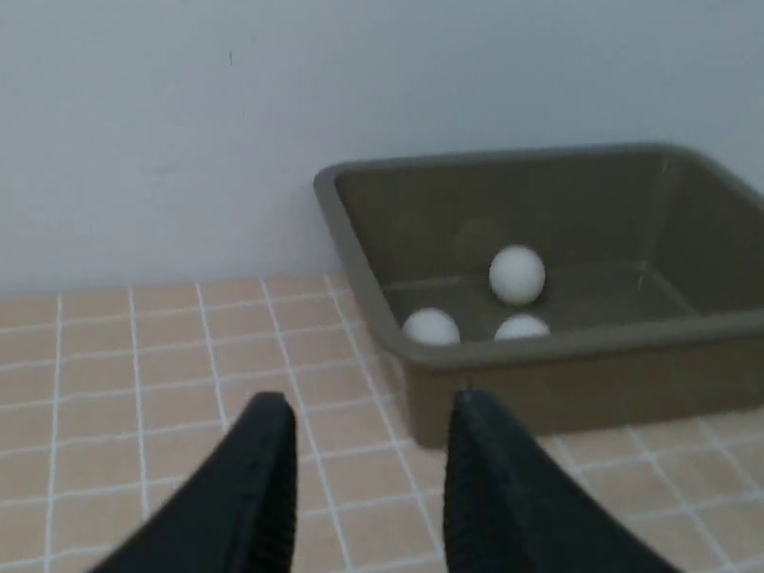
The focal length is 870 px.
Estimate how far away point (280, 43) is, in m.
0.581
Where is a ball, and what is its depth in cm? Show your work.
Pixel: (515, 273)
Opposite edges: (517, 245), (517, 305)
Apparent span = 305 - 245 = 60 px
Actual span ≈ 4.4 cm
Depth = focal length × actual span / apparent span = 870 × 4.4 / 60 = 63.8 cm
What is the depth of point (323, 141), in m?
0.625
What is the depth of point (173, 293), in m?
0.637
